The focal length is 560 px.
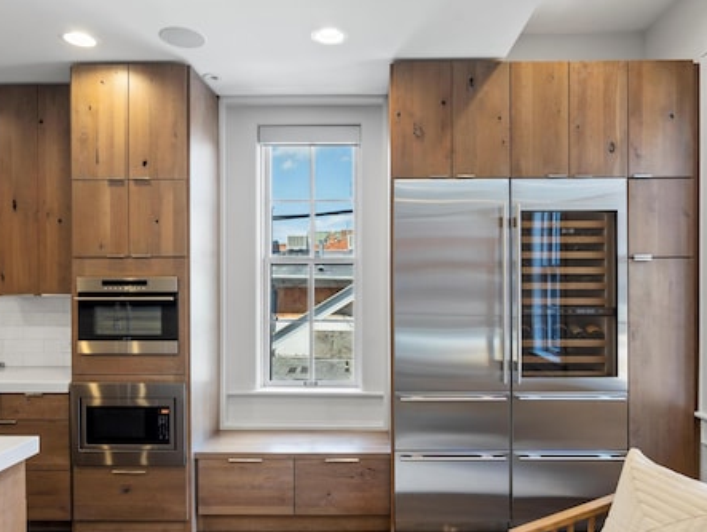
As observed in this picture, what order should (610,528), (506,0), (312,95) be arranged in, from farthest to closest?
(312,95), (506,0), (610,528)

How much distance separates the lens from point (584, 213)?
3.16 m

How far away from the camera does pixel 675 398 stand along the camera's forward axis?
3.13 metres

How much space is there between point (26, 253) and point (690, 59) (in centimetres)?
416

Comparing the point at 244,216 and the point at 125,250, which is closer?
the point at 125,250

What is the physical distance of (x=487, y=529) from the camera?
3.14 metres

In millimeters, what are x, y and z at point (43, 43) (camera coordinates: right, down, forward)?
(-1630, -1165, 3056)

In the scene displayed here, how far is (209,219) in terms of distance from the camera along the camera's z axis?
12.1 feet

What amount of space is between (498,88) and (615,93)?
65cm

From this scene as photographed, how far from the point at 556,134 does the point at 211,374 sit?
2.58 m

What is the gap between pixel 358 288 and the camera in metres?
3.92

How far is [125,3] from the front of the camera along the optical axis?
259 cm

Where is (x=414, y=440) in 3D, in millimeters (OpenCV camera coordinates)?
(344, 986, 3154)

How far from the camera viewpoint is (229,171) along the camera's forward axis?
3951mm

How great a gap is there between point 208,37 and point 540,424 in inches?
108

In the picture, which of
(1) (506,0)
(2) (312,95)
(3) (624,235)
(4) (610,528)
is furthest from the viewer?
(2) (312,95)

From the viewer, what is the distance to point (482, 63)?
322 centimetres

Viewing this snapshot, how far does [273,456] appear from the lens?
3.25 m

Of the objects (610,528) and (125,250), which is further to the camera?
(125,250)

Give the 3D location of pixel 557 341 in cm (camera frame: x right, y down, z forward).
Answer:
(116, 43, 316)

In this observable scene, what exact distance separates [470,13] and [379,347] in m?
2.14

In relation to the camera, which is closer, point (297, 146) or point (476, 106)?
point (476, 106)

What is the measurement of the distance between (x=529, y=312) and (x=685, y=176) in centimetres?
116
